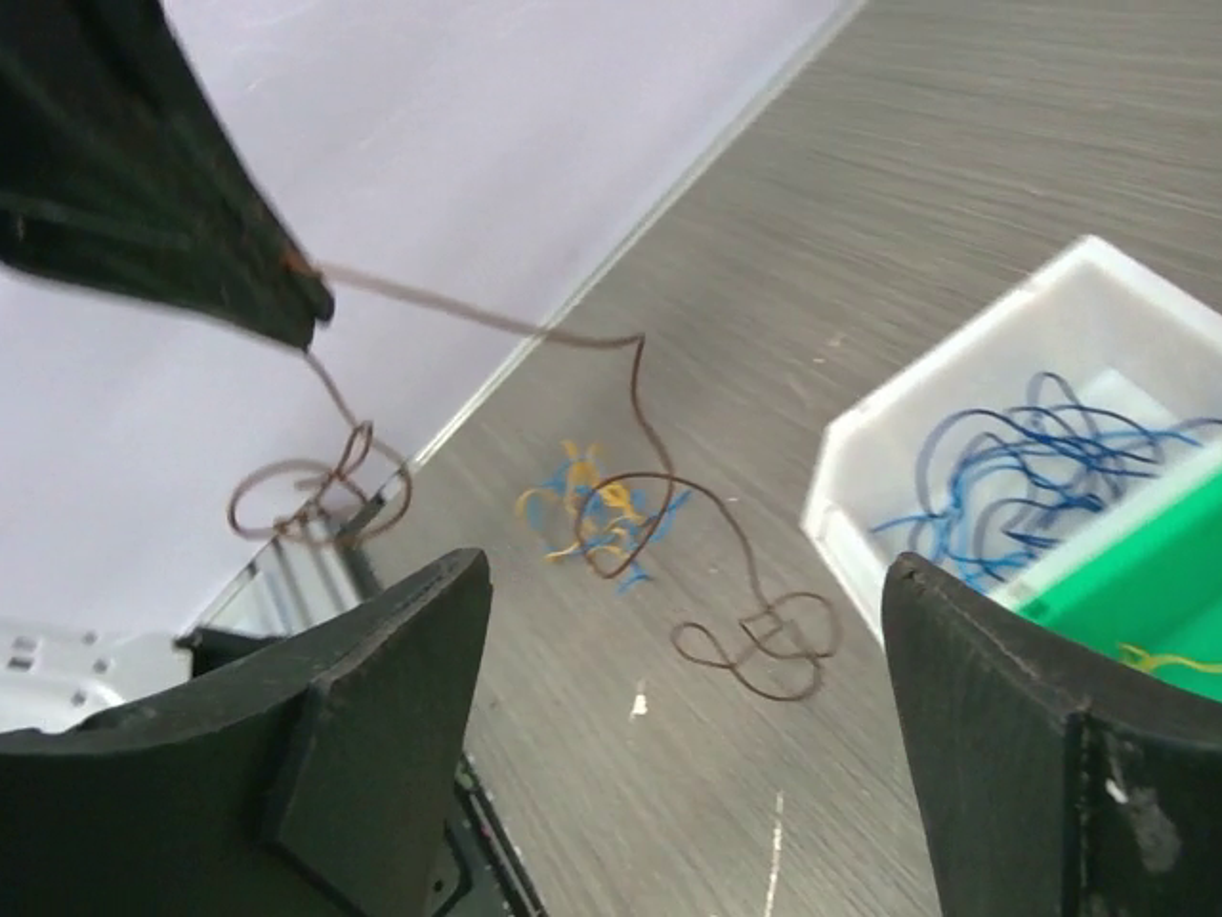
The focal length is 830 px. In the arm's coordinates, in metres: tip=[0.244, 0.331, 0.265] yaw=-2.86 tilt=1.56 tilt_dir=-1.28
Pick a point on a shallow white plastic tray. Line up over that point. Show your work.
Shallow white plastic tray: pixel (1096, 323)
Spot straight below the gripper: (996, 871)
Gap right in the image ≈ 0.106 m
Gap up in the image ≈ 0.208 m
Image right, in the arm's axes = (cos(yaw), sin(yaw)) = (cos(-2.86), sin(-2.86)) = (-0.961, -0.278)
Image up, in the arm's axes = (-sin(yaw), cos(yaw)) = (0.278, -0.961)
Move = gap right × image right + gap up × image up = 0.106 × (-0.961, -0.278) + 0.208 × (0.278, -0.961) = (-0.044, -0.229) m
Goal = tip + move = (0.244, 0.331) + (-0.044, -0.229) = (0.200, 0.102) m
Length of the move = √((-0.044)² + (-0.229)²) = 0.233 m
Already lined up (within 0.02 m)? 0.233 ≥ 0.02, so no
